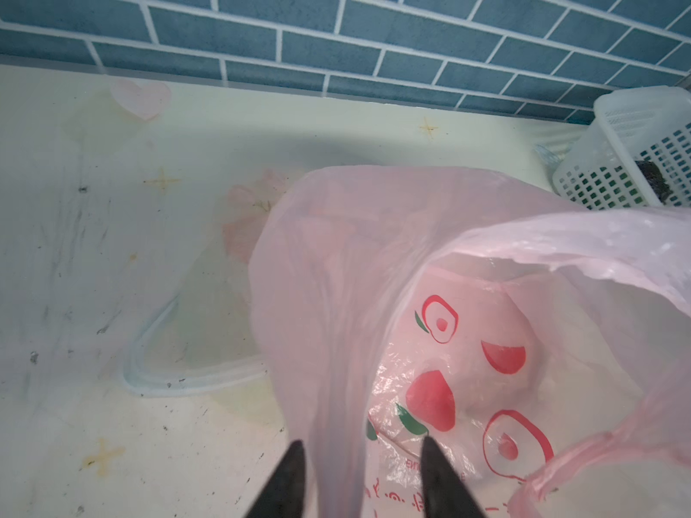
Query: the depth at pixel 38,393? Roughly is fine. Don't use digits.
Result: twenty-one centimetres
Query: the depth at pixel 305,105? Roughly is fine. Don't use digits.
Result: thirty-six centimetres
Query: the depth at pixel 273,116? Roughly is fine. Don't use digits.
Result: thirty-five centimetres
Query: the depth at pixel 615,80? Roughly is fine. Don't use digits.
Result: forty-eight centimetres
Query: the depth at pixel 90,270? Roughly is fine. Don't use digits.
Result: twenty-five centimetres
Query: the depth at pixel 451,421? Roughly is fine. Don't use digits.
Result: twenty-six centimetres
